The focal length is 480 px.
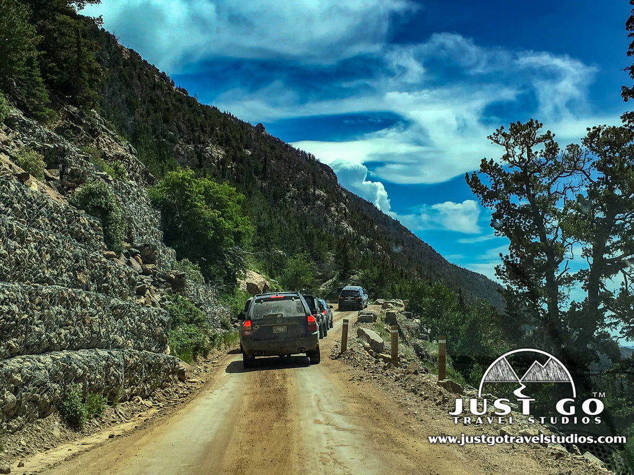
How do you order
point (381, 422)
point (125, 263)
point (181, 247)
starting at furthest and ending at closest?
point (181, 247) → point (125, 263) → point (381, 422)

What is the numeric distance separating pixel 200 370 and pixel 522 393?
42.1 feet

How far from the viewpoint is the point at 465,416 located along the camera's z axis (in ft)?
25.6

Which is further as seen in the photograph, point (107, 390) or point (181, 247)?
point (181, 247)

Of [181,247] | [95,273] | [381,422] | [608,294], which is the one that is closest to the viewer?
[381,422]

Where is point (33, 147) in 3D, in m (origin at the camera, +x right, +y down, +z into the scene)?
(-10.71, -3.40, 18.08)

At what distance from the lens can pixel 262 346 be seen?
12.9 metres

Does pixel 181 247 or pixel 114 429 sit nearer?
pixel 114 429

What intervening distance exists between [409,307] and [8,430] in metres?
56.1

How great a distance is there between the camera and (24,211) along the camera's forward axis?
10102mm

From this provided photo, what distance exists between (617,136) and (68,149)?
25.3 meters

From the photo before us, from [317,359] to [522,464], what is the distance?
8.76 meters

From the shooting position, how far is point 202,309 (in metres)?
21.9

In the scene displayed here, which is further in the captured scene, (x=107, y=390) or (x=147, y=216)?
(x=147, y=216)

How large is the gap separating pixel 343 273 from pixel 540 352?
5798cm

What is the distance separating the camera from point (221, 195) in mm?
35312

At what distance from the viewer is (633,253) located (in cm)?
2128

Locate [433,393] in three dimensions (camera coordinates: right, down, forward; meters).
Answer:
(2.23, 3.00, 9.20)

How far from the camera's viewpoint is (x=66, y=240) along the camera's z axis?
10.2 m

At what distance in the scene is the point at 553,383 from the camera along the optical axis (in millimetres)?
20703

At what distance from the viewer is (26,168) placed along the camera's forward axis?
16.1 m

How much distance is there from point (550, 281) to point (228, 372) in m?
17.5

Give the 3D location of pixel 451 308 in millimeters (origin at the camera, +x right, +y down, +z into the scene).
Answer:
(15921, 8420, 56938)
